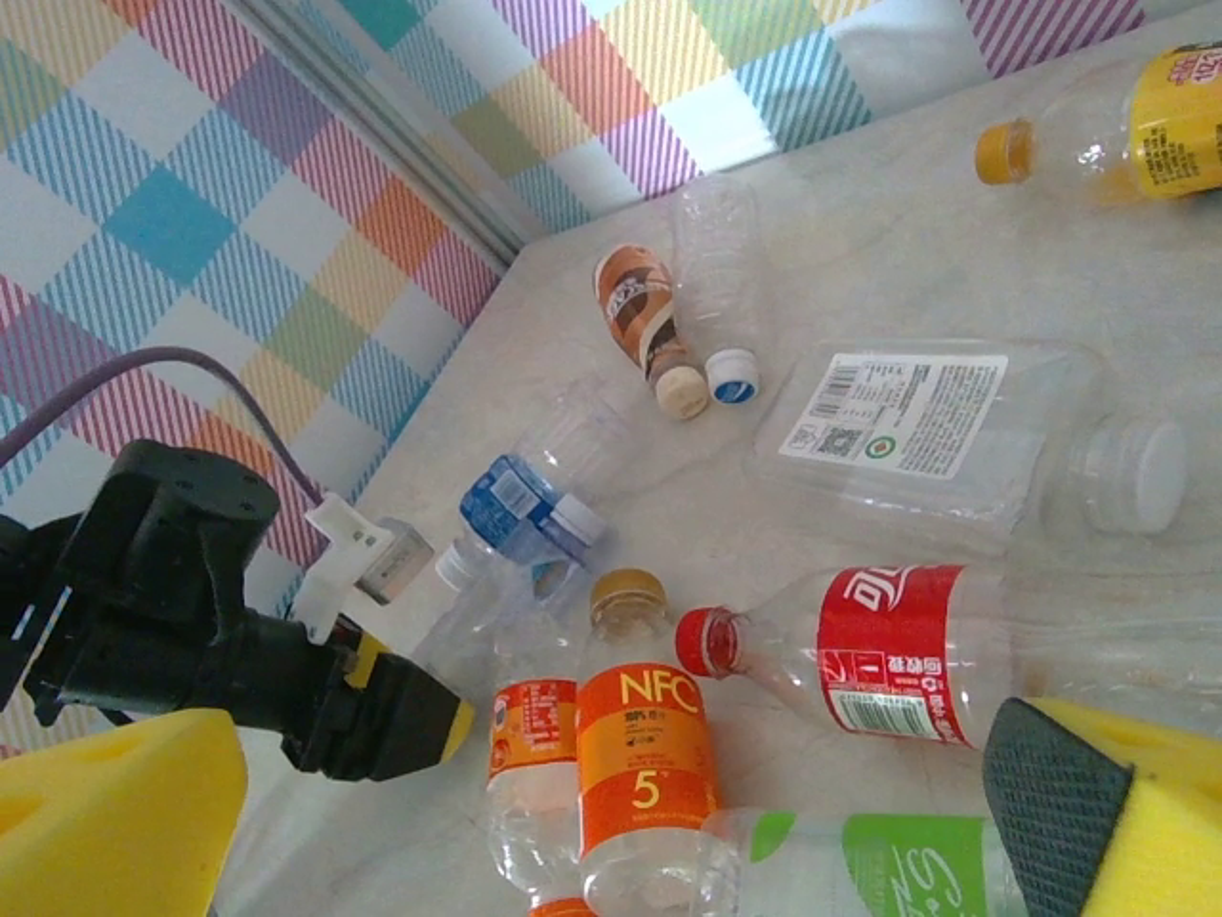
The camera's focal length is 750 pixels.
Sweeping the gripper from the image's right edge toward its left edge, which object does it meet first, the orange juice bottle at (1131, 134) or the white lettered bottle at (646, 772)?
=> the orange juice bottle
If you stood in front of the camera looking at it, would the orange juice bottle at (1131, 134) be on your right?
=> no
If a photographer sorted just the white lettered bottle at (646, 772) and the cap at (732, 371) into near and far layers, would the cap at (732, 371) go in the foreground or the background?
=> the background
